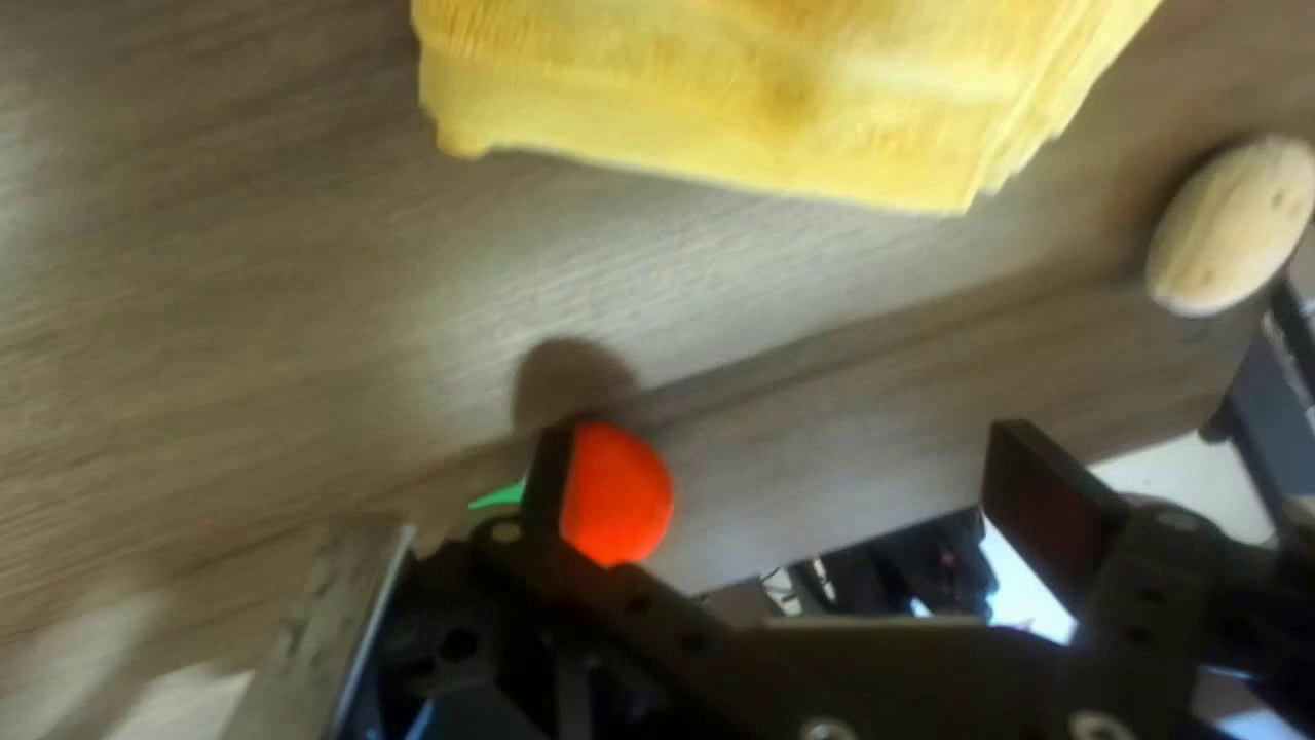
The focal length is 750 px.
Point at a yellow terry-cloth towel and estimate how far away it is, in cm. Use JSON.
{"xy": [874, 101], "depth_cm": 18.2}
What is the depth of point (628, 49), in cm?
17.2
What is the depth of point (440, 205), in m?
0.196
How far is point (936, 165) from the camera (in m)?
0.198
